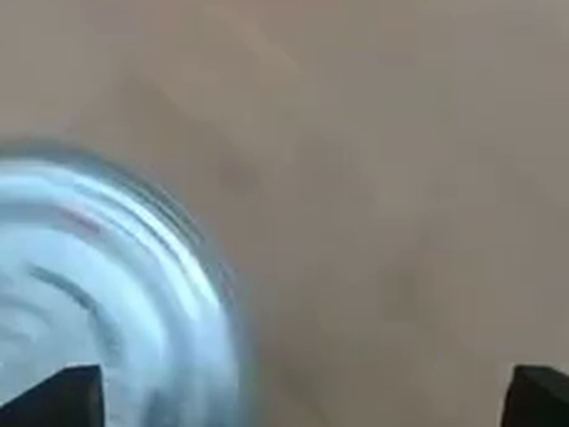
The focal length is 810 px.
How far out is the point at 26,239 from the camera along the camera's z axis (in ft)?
0.545

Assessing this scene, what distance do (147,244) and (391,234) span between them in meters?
0.050

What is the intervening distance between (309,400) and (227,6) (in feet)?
0.289

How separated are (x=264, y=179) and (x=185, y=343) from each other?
3.8 cm

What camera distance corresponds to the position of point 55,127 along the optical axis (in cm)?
17.6

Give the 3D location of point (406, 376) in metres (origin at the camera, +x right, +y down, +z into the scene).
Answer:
(0.023, 0.032, 0.158)

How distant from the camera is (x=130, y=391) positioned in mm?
157

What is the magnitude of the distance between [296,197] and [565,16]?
0.068 meters

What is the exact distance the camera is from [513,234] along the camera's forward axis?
164 mm

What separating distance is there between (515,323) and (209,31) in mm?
90

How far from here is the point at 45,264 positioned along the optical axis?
0.165 m

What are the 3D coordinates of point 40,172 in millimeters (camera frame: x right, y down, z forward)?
(-53, -9, 171)

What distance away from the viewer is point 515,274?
0.162 m

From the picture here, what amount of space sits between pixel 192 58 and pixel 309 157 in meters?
0.035

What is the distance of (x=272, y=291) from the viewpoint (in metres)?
0.163

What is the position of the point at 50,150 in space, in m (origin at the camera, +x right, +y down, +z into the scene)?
(-0.051, -0.014, 0.174)

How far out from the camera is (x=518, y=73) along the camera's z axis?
17.4 centimetres

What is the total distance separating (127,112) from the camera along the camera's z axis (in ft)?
0.577
